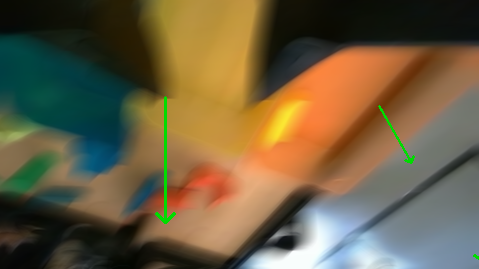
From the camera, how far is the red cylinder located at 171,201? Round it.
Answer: 39 cm from the camera.
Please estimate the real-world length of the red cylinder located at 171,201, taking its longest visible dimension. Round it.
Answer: My estimate is 6 cm.
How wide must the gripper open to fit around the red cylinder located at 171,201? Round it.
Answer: 3 cm or so.
